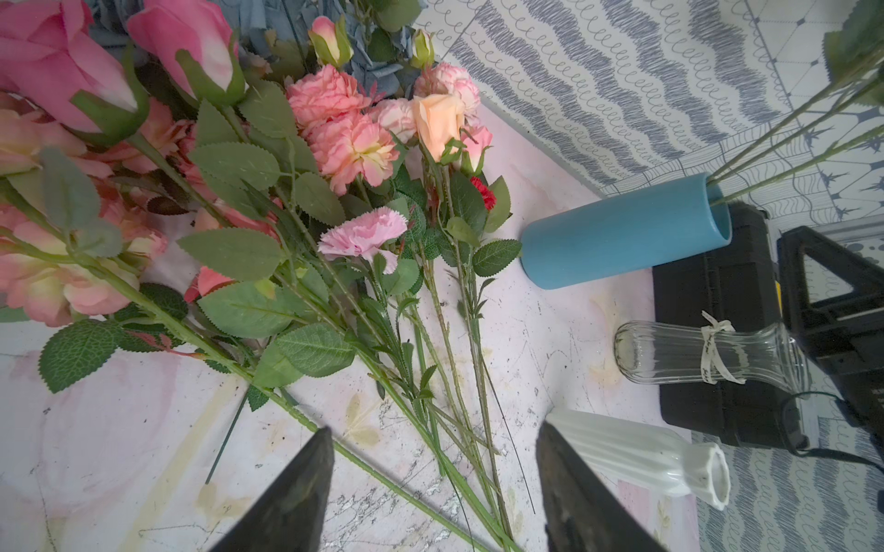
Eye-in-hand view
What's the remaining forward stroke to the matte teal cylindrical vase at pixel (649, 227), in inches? 9.4 in
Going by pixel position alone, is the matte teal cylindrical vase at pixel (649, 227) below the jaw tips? no
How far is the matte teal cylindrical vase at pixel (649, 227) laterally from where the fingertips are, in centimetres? 22.0 cm right
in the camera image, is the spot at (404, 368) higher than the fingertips yes
